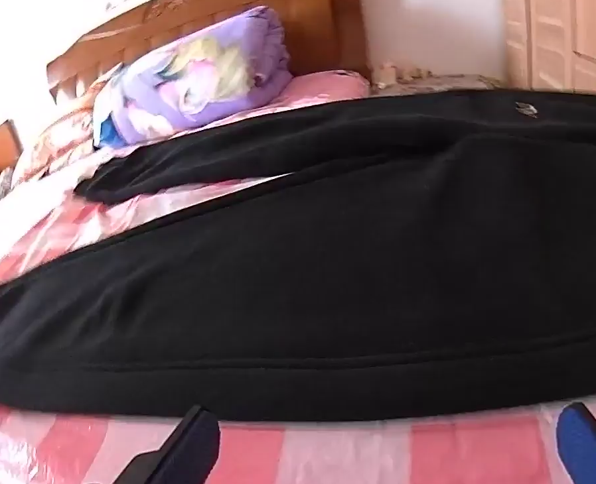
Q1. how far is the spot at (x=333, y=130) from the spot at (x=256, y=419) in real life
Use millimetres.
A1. 300 mm

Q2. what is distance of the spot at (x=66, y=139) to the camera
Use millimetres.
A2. 1544 mm

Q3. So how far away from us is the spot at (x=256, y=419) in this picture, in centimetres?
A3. 19 cm

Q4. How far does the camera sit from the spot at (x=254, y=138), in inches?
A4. 22 in

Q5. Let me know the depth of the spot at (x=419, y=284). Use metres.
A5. 0.22 m

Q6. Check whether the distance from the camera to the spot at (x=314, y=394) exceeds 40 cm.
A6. nope

